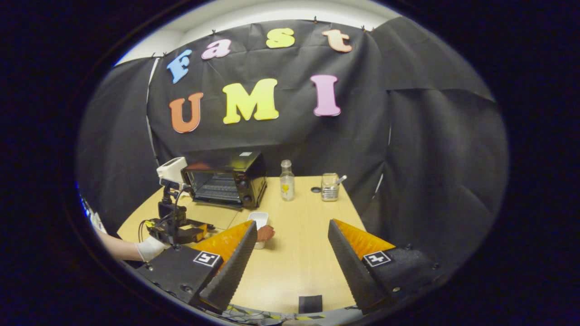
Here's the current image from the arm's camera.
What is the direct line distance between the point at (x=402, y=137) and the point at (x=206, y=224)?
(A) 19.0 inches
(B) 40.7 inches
(B) 40.7 inches
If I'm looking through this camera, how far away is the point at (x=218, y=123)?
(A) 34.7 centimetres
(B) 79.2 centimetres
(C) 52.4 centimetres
(B) 79.2 centimetres
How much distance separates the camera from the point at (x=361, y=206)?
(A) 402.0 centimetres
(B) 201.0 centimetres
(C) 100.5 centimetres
(C) 100.5 centimetres
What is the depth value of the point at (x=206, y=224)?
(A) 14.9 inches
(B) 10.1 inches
(A) 14.9 inches
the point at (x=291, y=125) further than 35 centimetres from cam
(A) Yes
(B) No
(A) Yes
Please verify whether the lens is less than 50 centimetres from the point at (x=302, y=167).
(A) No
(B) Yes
(A) No
